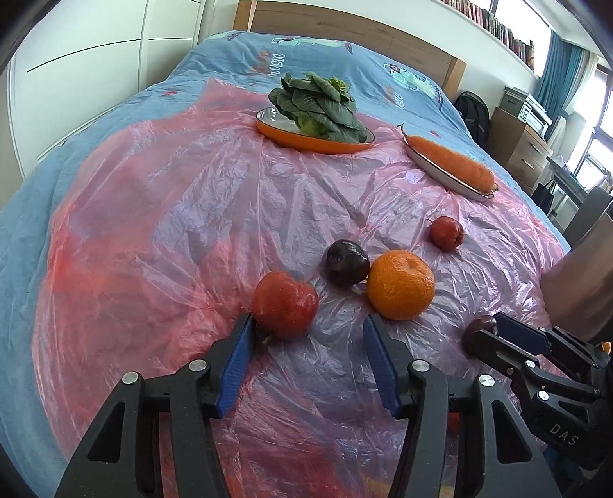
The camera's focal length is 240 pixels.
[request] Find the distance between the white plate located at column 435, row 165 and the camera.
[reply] Roughly 11.7 in.
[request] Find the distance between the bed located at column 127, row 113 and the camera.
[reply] Roughly 11.8 in.
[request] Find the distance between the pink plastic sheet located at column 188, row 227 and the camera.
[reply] Roughly 5.3 in.
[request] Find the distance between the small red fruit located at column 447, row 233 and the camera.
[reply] Roughly 7.3 in.
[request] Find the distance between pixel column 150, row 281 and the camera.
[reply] Roughly 3.9 in.
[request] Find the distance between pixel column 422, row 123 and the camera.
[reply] Roughly 26.9 in.
